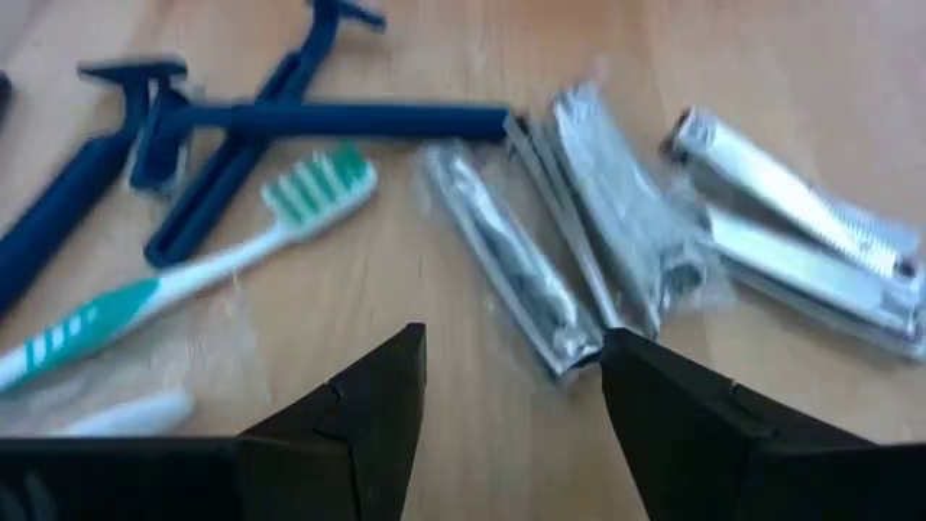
**Gripper-to-white-and-teal toothbrush alignment offset, please. Use m.**
0.053 m to the left, 0.027 m up

**Distance of the white-and-teal toothbrush from the lens (m)?**
0.131 m

